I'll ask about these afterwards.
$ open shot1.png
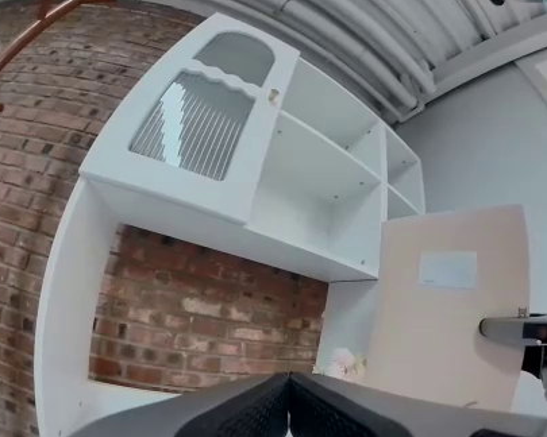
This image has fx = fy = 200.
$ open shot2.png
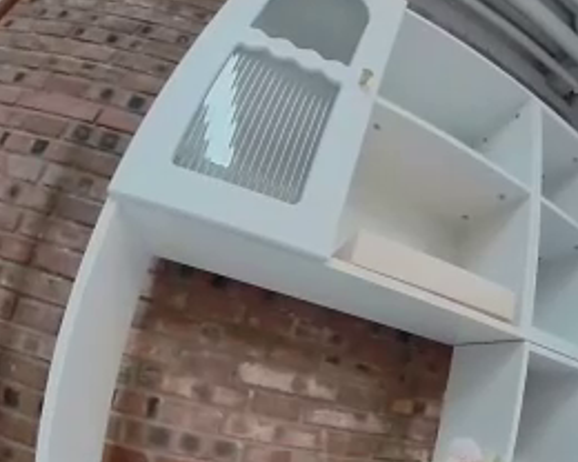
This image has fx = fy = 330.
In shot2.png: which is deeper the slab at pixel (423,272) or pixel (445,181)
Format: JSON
{"value": "pixel (445,181)"}

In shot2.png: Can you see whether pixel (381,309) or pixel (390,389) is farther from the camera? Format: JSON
{"value": "pixel (390,389)"}

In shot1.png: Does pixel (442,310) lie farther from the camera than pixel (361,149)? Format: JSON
{"value": false}

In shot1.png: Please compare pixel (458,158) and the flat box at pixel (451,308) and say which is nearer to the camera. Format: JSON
{"value": "flat box at pixel (451,308)"}

